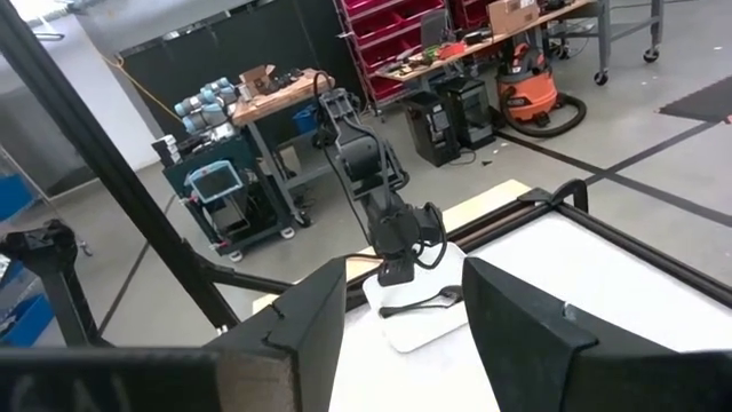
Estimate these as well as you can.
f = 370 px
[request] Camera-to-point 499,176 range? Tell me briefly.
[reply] 265 centimetres, roughly.
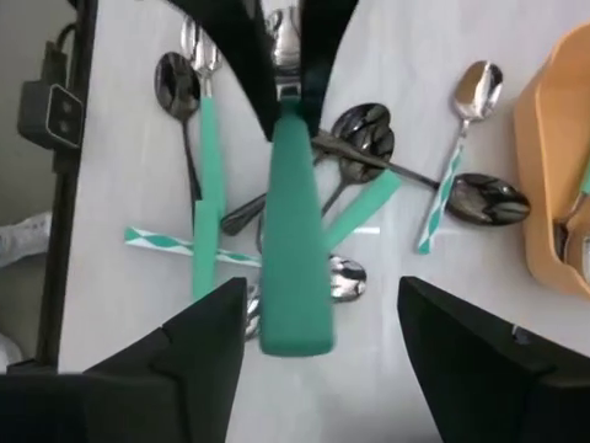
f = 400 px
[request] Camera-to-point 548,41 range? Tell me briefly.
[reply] 37 centimetres, roughly.
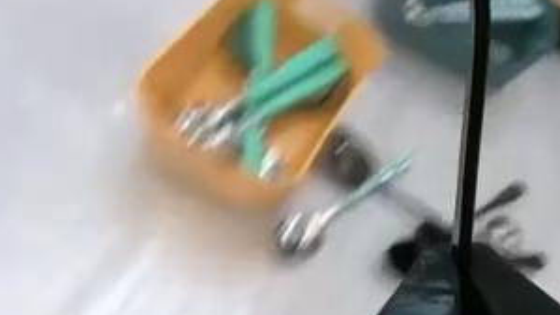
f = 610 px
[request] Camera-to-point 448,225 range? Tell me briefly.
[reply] 57 centimetres, roughly.
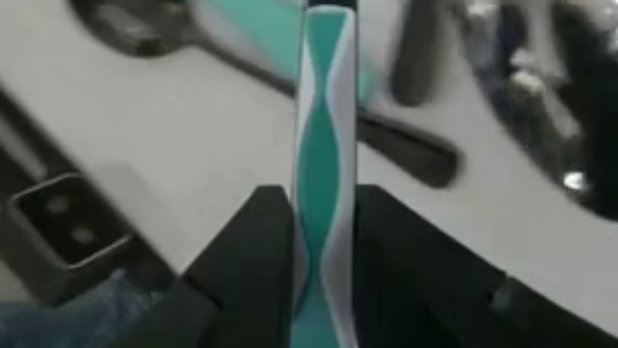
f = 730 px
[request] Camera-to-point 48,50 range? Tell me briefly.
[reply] 33 centimetres, roughly.
